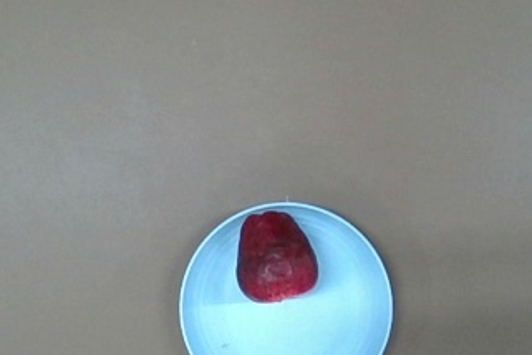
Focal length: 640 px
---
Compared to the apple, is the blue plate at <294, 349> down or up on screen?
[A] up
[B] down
B
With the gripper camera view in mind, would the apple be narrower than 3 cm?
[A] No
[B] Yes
A
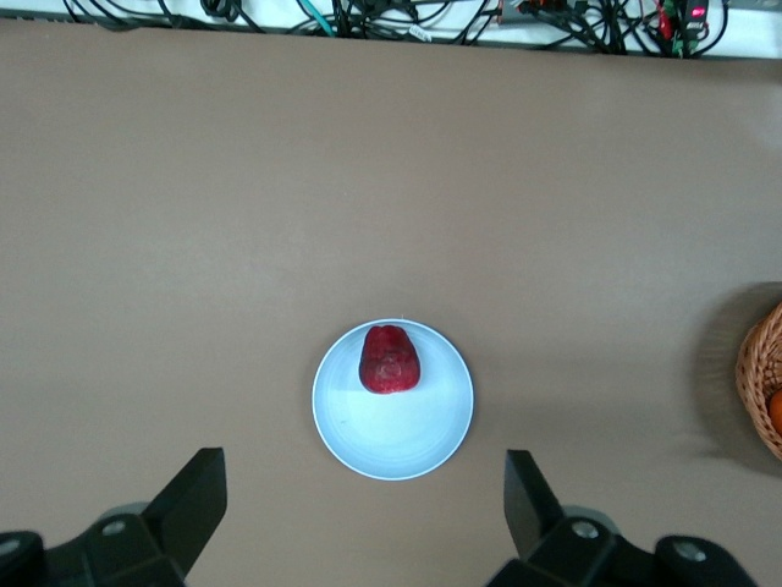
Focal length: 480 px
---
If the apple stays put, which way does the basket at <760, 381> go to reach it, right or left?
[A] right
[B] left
B
